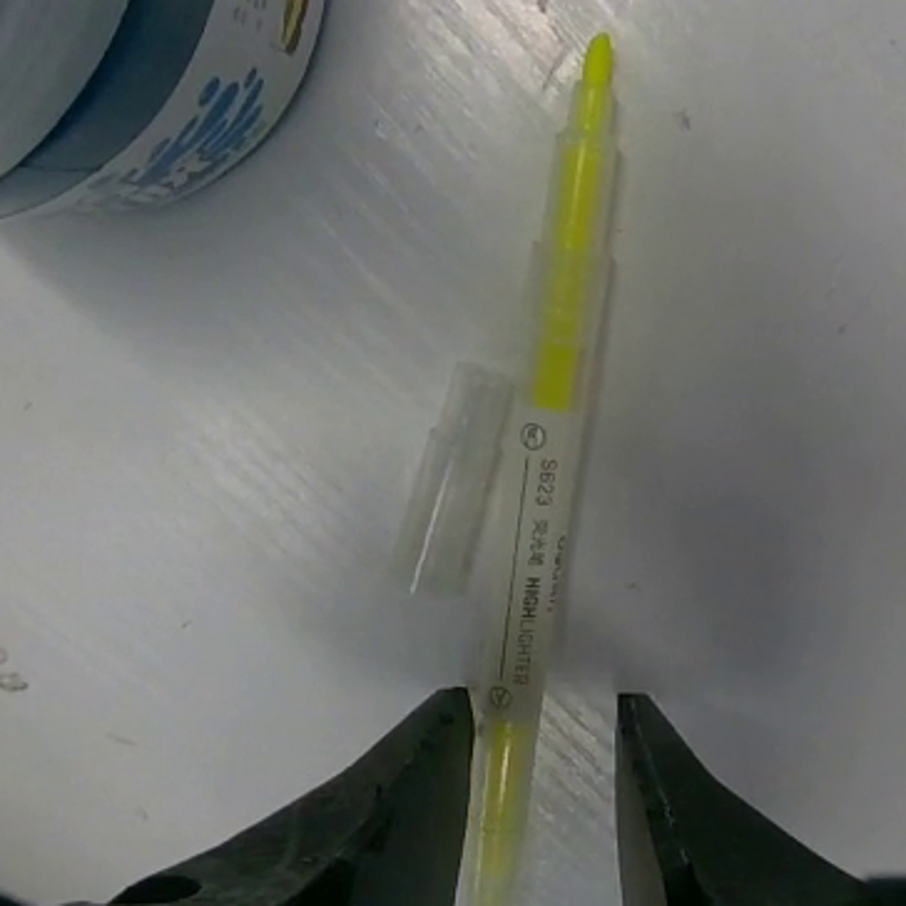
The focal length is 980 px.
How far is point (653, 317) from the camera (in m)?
0.13
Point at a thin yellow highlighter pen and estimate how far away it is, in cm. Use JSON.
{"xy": [541, 454], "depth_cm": 14.0}
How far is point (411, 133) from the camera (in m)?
0.12
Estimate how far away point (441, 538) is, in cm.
14.5
